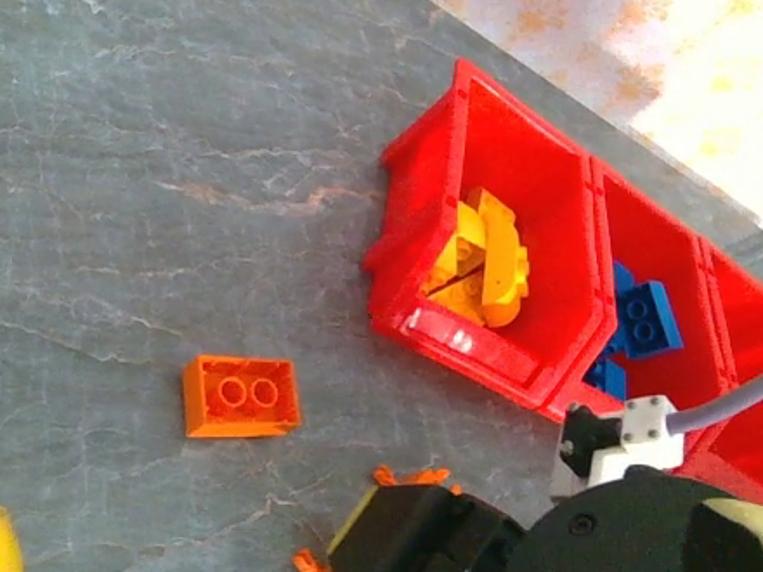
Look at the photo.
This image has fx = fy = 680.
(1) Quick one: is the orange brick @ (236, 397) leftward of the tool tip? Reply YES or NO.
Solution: YES
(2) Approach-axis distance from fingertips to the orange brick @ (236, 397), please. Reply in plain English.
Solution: 183 millimeters.
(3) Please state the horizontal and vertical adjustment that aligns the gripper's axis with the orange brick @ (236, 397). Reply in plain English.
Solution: It's 49 millimeters left and 106 millimeters down in the gripper's frame.
